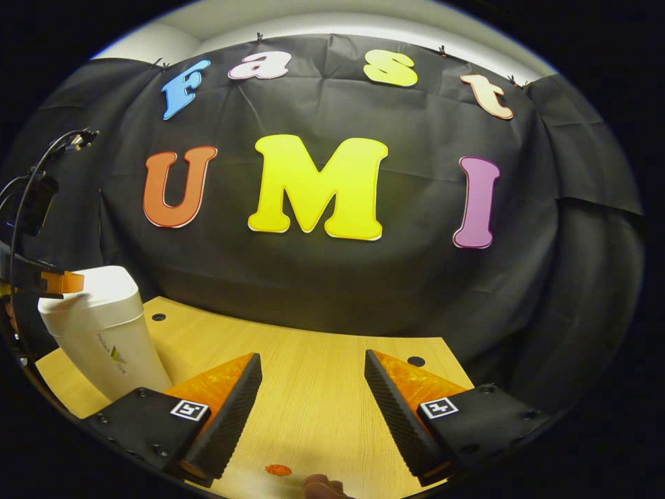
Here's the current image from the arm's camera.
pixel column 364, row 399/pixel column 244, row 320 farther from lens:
Pixel column 244, row 320
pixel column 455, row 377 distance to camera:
47.5cm
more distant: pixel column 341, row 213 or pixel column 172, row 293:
Pixel column 172, row 293
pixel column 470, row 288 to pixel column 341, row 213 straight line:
49.1cm
